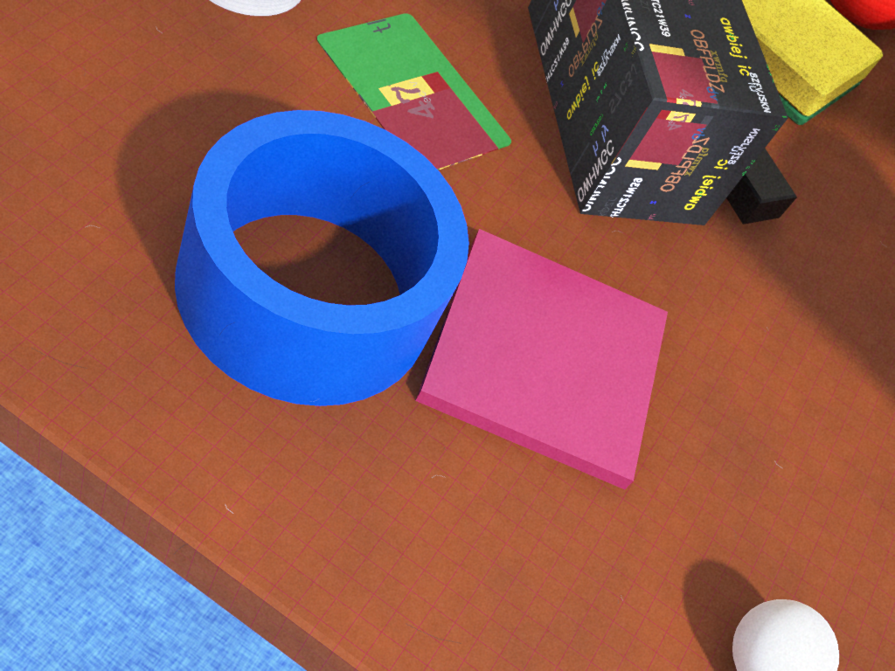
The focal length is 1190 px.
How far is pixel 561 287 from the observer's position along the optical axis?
485mm

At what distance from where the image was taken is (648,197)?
519 millimetres

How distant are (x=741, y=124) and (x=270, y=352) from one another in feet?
0.72

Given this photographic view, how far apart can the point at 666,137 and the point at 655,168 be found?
0.75 inches

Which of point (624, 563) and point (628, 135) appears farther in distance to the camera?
point (628, 135)

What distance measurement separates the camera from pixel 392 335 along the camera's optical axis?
399 mm

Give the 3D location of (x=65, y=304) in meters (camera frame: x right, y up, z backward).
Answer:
(-0.135, 0.011, -0.418)

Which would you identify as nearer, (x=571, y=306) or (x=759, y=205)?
(x=571, y=306)

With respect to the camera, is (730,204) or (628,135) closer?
(628,135)

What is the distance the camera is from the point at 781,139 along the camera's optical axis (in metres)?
0.60

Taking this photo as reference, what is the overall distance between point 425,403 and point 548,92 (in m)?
0.19

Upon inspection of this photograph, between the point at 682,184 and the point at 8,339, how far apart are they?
28.3 centimetres

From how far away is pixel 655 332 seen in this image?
0.49 meters

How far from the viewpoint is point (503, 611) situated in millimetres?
405

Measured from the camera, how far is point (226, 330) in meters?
0.41

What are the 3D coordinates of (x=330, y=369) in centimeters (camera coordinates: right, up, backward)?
(-4.0, -1.2, -40.7)

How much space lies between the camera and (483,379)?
17.60 inches

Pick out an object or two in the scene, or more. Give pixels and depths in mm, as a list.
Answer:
- card (413,90): 532 mm
